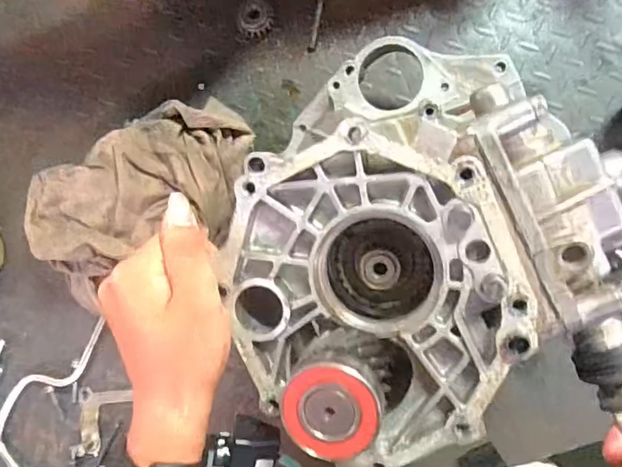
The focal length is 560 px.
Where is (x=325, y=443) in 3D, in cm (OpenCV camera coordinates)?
(0.7, 10.4, 27.5)

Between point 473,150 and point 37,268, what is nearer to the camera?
point 473,150

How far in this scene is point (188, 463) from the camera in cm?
31.1

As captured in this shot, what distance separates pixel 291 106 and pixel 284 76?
0.122 feet

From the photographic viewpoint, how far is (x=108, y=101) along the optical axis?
721 mm

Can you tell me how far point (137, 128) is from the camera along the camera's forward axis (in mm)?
639

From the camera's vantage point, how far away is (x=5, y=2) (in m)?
0.72

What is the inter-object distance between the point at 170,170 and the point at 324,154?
37.2 cm

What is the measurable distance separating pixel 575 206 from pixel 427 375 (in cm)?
12.4

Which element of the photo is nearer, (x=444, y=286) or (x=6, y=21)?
(x=444, y=286)

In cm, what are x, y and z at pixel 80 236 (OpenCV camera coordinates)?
(-26.2, 0.3, 62.9)

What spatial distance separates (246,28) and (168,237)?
44.4 cm

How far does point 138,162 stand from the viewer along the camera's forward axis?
62.9 cm

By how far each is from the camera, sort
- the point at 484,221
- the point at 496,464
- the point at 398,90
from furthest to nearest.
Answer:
the point at 398,90
the point at 496,464
the point at 484,221

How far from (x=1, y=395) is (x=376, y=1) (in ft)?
2.27

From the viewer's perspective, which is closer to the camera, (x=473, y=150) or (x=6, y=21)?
(x=473, y=150)

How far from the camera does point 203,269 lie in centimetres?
31.6

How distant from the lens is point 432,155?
29.5 cm

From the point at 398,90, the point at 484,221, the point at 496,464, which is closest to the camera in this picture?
the point at 484,221

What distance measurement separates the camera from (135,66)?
718 millimetres

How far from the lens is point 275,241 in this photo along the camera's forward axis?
1.072 feet

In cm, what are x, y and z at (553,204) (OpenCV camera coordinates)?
(13.2, -1.6, 30.7)

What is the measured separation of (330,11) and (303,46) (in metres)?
0.05
